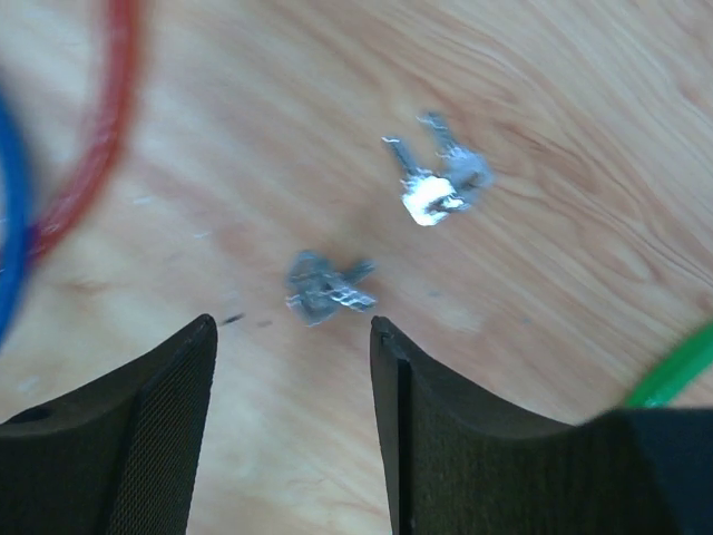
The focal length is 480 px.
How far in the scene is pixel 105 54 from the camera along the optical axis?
19.0cm

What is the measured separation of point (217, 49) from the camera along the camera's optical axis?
194 mm

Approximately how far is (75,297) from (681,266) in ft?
0.928

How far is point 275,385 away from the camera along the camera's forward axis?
0.231 metres

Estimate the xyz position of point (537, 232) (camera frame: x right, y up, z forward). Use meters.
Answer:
(0.082, 0.016, 0.225)

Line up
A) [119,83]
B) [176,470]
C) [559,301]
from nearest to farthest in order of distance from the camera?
[176,470]
[119,83]
[559,301]

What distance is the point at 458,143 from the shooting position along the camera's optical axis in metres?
0.212

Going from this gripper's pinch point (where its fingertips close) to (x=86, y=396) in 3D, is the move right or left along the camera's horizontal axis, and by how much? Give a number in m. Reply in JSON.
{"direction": "left", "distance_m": 0.028}

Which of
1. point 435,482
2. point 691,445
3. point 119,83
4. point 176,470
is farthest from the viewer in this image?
point 119,83

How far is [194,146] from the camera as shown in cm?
20.2

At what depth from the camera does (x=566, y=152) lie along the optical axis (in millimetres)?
218

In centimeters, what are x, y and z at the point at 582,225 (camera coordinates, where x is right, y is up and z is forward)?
(10.2, 1.9, 22.7)

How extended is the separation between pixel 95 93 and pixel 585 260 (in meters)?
0.231

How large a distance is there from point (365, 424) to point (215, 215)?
12.5cm

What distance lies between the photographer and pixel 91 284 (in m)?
0.211

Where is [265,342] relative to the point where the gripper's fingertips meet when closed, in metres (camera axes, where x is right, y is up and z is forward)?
(-0.024, -0.017, 0.077)

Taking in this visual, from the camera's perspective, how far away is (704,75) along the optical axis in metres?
0.216

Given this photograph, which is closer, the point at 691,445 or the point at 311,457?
the point at 691,445

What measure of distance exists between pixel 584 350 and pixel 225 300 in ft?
0.570

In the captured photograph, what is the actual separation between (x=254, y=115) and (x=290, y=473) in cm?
17.5

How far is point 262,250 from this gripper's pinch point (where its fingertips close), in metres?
0.076

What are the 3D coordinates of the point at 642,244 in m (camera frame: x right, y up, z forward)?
(0.131, 0.011, 0.231)

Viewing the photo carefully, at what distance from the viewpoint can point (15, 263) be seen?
8.00 inches

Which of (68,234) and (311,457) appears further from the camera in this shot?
(311,457)

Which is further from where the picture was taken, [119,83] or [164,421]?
[119,83]

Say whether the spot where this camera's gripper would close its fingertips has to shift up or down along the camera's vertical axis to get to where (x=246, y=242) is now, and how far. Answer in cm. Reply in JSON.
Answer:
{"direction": "up", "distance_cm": 3.0}

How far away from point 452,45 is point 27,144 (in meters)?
0.187
